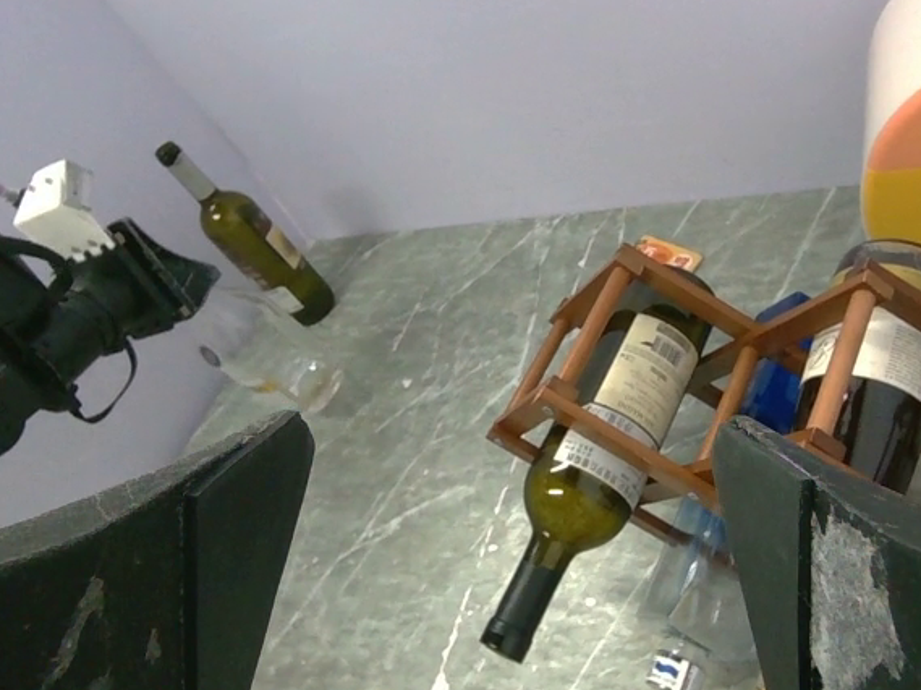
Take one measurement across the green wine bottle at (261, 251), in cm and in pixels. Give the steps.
Real size ≈ 28.9 cm
Edge pixels: (161, 145), (323, 318)
Size in the image = √((323 - 161)² + (318 - 145)²) = 237 px
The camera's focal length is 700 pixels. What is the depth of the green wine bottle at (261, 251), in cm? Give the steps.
Depth = focal length × real size / size in the image = 700 × 28.9 / 237 = 85.4 cm
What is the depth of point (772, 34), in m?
0.648
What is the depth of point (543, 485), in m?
0.454
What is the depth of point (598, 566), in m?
0.593
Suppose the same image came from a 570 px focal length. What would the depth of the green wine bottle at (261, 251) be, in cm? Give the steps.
Depth = focal length × real size / size in the image = 570 × 28.9 / 237 = 69.5 cm
